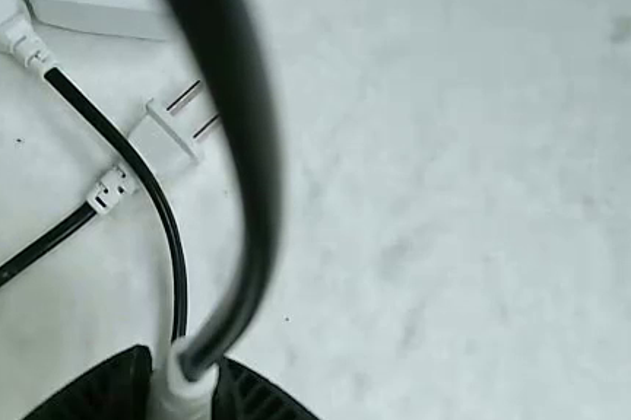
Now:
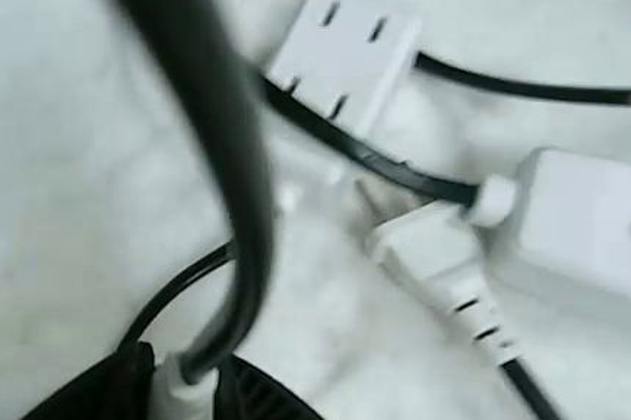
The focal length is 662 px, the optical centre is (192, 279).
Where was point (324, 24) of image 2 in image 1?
out of view
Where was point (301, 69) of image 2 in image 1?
out of view
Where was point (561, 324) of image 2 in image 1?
[98, 48]
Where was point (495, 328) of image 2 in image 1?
[39, 51]
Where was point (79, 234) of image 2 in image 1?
out of view
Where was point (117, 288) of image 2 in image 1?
out of view
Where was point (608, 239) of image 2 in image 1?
out of view
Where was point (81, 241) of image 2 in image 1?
out of view
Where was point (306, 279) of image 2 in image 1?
out of view
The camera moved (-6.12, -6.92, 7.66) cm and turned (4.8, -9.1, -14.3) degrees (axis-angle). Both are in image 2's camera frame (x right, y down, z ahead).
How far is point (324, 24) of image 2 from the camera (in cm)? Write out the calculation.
Same point in image 1: out of view, so can't triangulate
Estimated depth ~ 16.5 cm
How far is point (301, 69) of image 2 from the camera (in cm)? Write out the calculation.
Same point in image 1: out of view, so can't triangulate
Estimated depth ~ 16.3 cm
